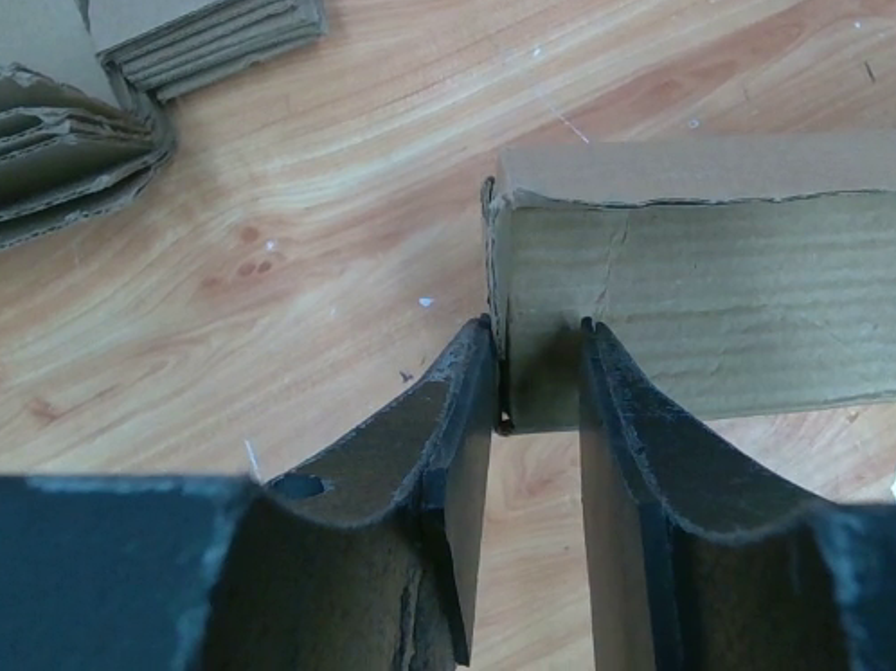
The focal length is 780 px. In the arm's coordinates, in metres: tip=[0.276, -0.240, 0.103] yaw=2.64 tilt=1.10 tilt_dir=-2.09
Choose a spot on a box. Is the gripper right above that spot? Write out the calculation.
Box: pixel (814, 270)
Going straight down, the gripper lands at: (537, 337)
Gap right in the picture ≈ 0.051 m
Gap up in the picture ≈ 0.012 m
Picture right, in the arm's axes = (cos(yaw), sin(yaw)) = (cos(2.64), sin(2.64)) = (-0.877, 0.481)
Picture up, in the arm's axes = (-sin(yaw), cos(yaw)) = (-0.481, -0.877)
Move = gap right · picture right + gap up · picture up = 0.051 · (-0.877, 0.481) + 0.012 · (-0.481, -0.877) = (-0.050, 0.014) m
New position = tip + move = (0.276, -0.240) + (-0.050, 0.014) = (0.226, -0.226) m
Distance to move = √((-0.050)² + 0.014²) = 0.052 m
Lined up (within 0.02 m)? 0.052 ≥ 0.02, so no
